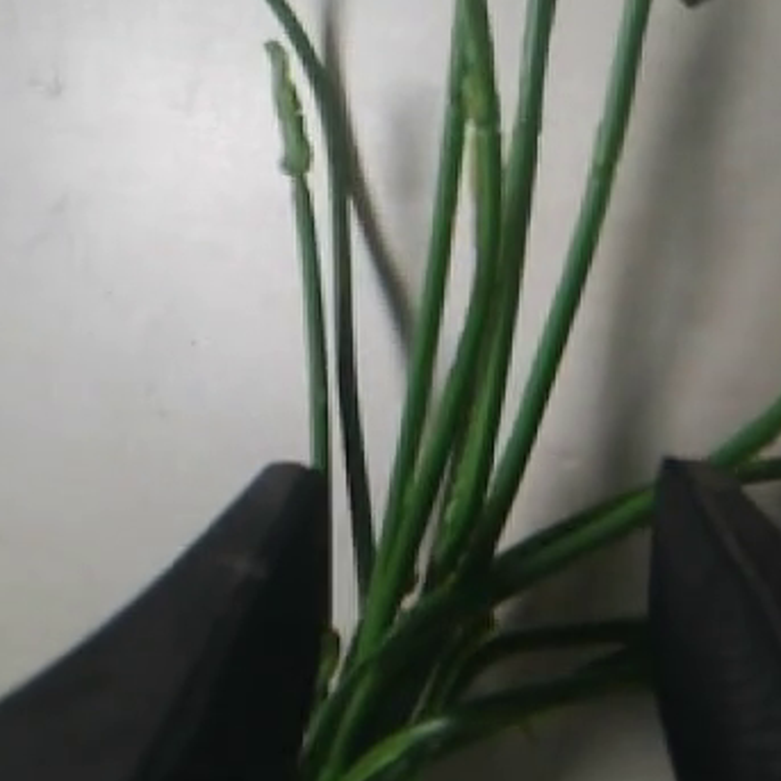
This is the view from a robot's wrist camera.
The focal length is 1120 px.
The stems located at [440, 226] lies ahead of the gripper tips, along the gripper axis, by 4.4 cm.
